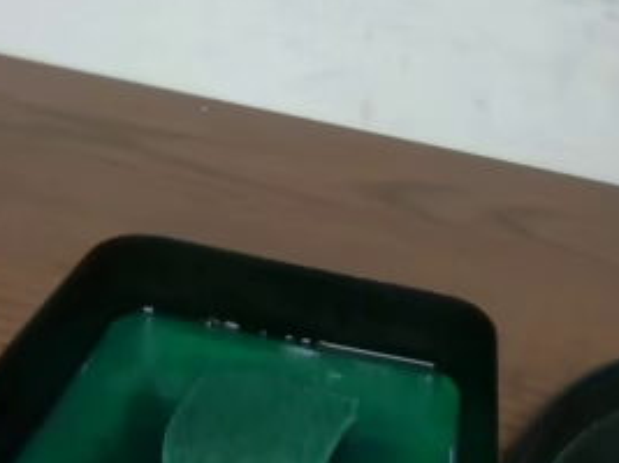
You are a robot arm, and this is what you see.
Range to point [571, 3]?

53 centimetres

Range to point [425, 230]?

49 centimetres

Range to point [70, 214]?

46 centimetres

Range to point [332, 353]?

36 centimetres

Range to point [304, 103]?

61 centimetres

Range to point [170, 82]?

62 centimetres

